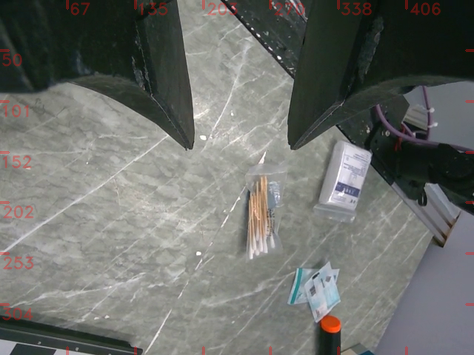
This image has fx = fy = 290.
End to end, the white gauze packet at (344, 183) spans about 119 millimeters.
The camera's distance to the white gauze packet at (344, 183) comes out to 431 millimeters.
